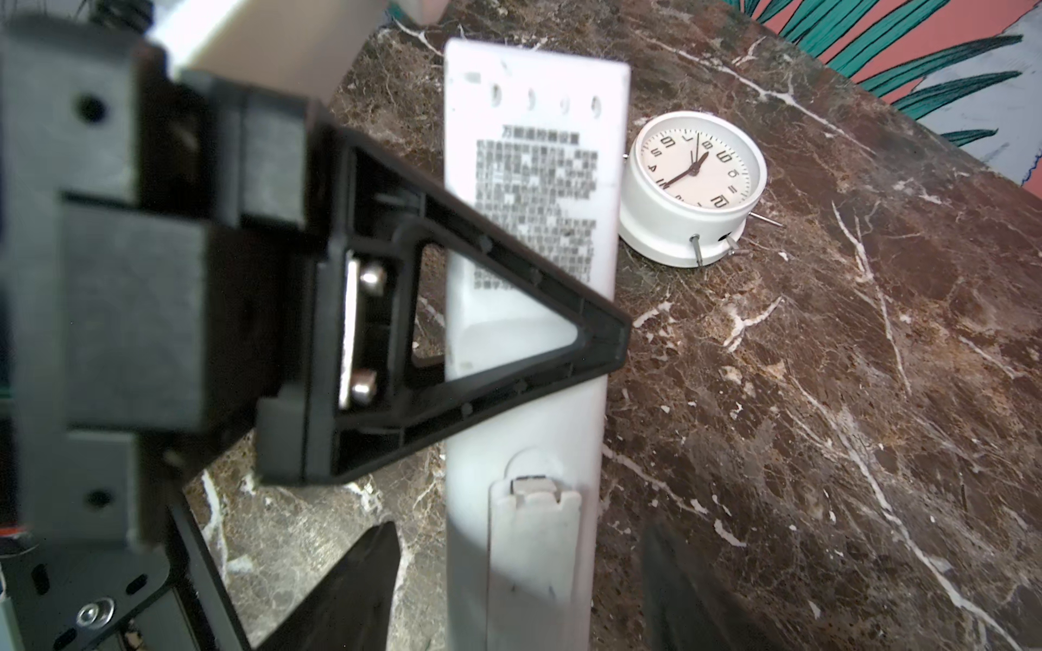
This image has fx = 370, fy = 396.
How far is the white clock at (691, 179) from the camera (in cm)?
28.5
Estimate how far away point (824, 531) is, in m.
0.233
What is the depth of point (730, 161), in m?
0.291
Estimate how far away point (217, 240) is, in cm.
4.8
